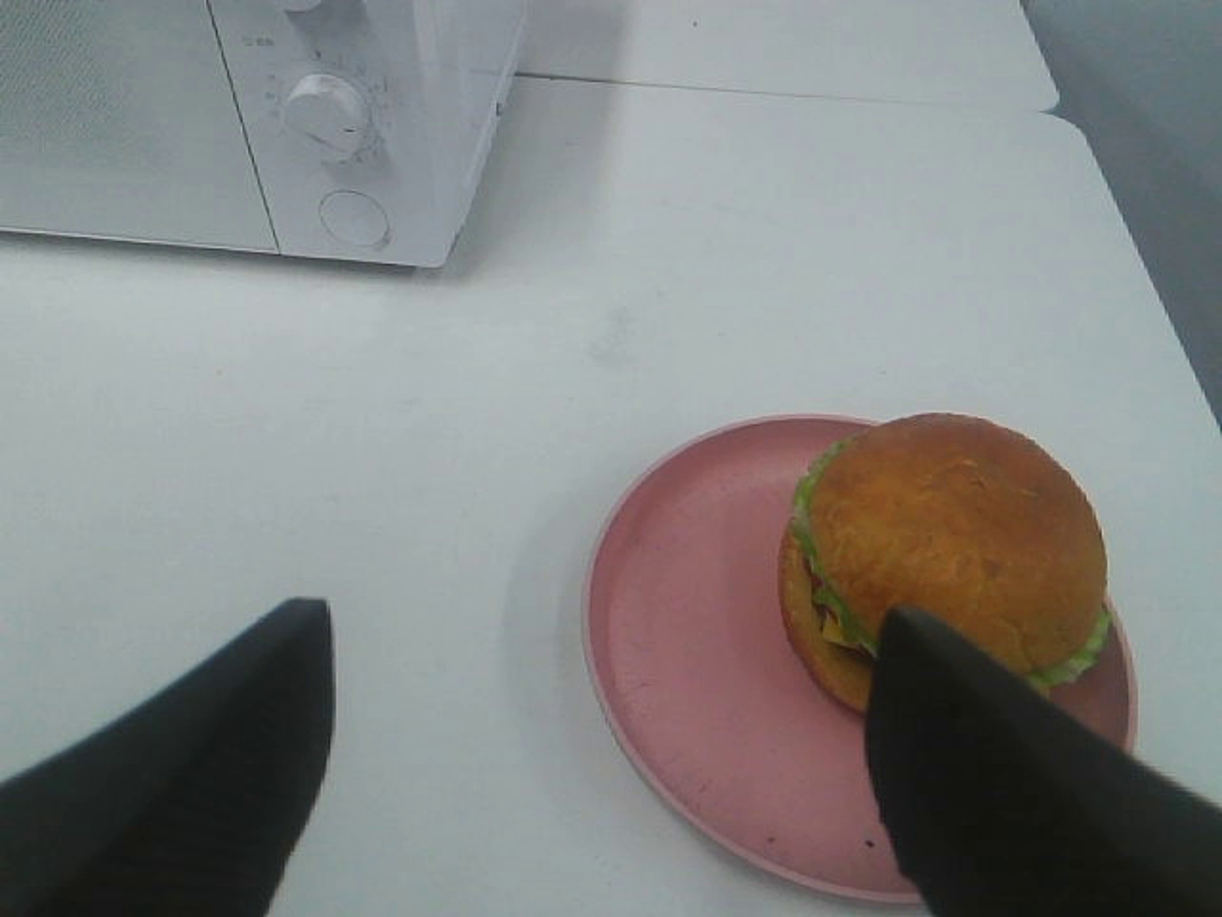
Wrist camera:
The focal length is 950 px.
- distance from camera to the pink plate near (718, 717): 37.1 centimetres
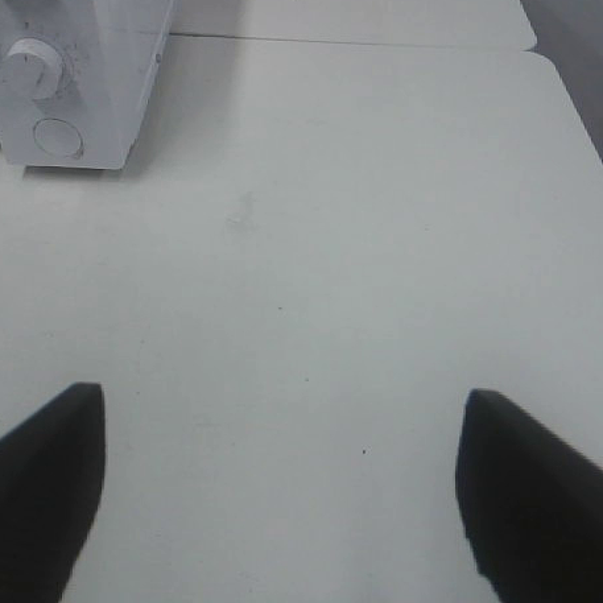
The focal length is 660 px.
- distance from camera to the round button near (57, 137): 49.2 centimetres
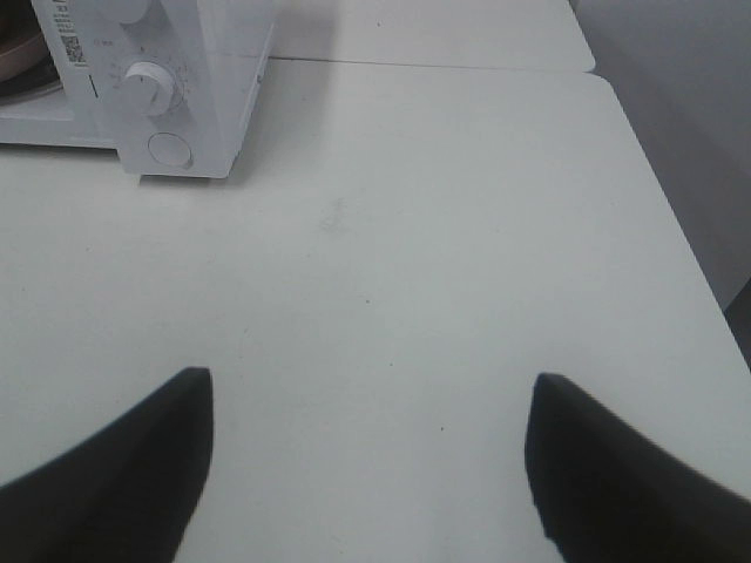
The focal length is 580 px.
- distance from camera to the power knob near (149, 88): 43.3 centimetres
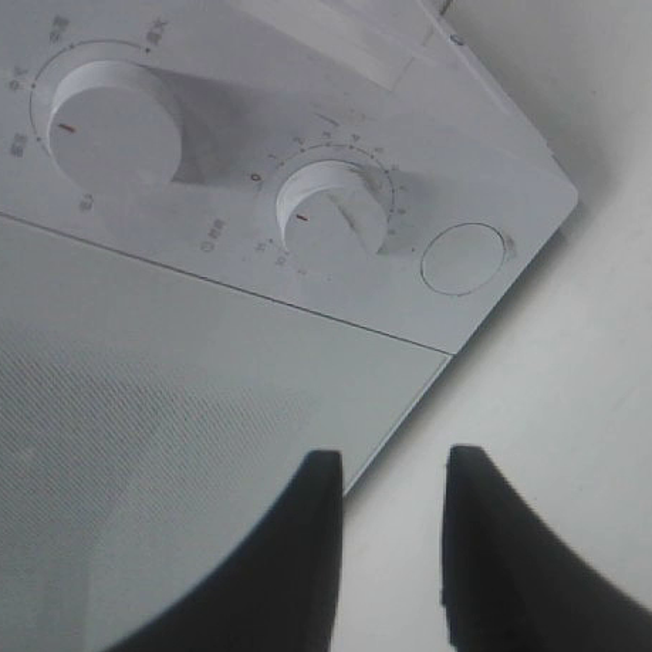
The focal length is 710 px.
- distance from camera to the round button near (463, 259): 27.9 centimetres
